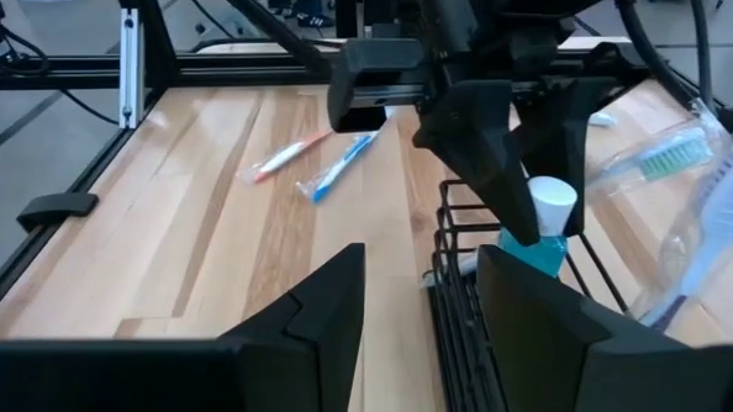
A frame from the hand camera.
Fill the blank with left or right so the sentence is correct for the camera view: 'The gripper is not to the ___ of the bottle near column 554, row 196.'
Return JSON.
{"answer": "right"}
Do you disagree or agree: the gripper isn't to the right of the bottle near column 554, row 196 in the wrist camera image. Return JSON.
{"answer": "agree"}
